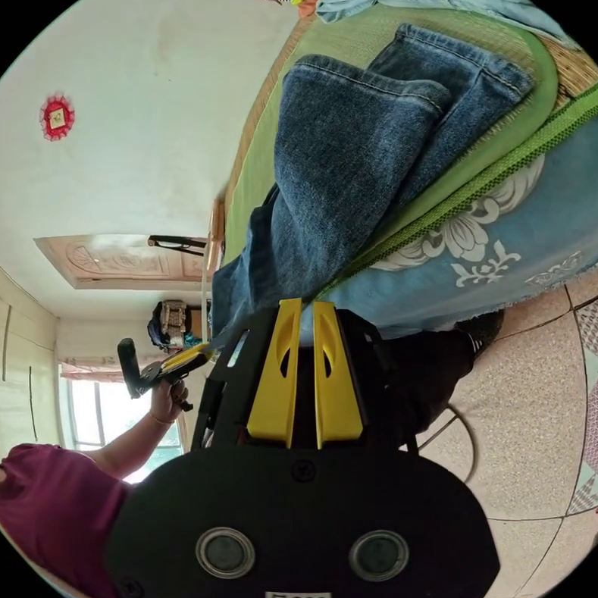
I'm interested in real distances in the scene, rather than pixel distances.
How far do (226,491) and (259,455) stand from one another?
0.043ft

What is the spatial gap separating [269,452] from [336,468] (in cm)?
1.8

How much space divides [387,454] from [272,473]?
0.102ft

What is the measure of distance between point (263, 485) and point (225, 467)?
0.01 meters

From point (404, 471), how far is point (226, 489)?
46 millimetres

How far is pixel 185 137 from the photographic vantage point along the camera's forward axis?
84.8cm

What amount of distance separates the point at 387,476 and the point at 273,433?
0.117 ft

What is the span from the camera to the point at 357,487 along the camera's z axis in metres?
0.04

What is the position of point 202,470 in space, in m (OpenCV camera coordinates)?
(-0.026, 0.044, 0.041)

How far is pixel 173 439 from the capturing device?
2971 mm

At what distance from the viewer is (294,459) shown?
45 mm

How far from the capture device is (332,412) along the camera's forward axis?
63 millimetres

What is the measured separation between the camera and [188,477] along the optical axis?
3.9 cm

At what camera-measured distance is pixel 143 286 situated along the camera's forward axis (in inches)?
95.40

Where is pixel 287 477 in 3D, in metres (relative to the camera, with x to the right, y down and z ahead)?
(-0.003, 0.044, 0.041)

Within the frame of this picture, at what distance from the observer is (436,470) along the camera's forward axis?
38 millimetres

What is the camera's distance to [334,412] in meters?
0.06

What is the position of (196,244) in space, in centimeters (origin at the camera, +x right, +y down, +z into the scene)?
(-96.3, -52.0, 184.2)
